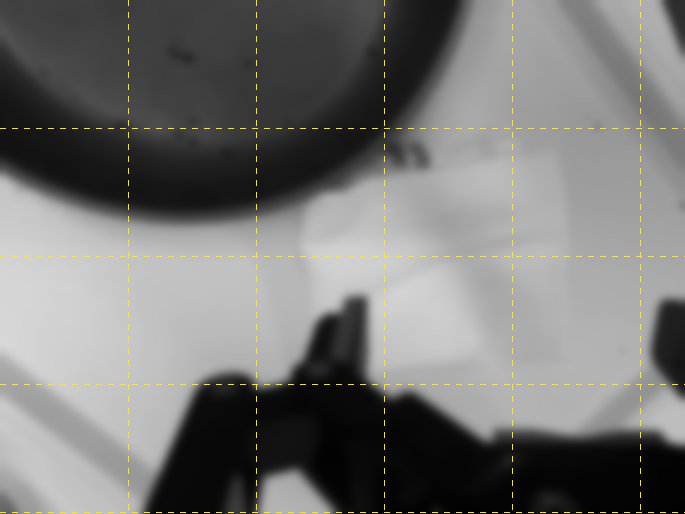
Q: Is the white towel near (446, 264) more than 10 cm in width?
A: Yes.
